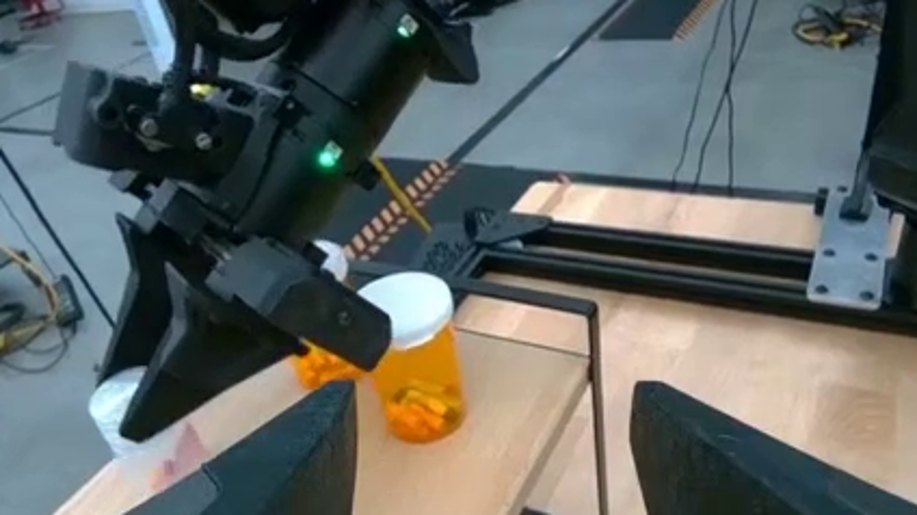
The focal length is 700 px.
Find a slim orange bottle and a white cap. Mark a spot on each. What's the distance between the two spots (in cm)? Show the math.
Slim orange bottle: at (416, 377), depth ≈ 29.7 cm
White cap: at (412, 295), depth ≈ 29.5 cm
Gap across the image ≈ 3.5 cm
Depth gap = 29.7 − 29.5 = 0.2 cm
Total distance = √(gap across the image² + depth gap²) = √(3.5² + 0.2²) = 3.5 cm
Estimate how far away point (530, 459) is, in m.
0.297
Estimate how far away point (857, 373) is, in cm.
49.2
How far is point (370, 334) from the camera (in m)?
0.242
